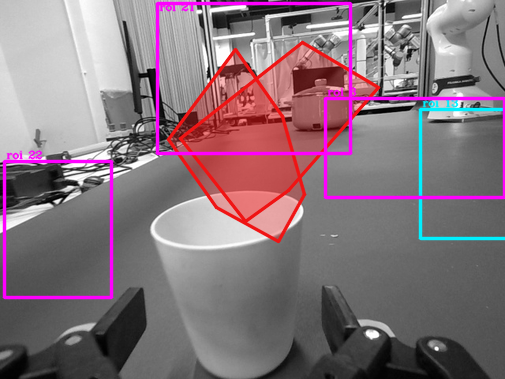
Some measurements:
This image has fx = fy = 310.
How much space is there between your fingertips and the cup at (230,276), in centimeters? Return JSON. {"result_cm": 5}
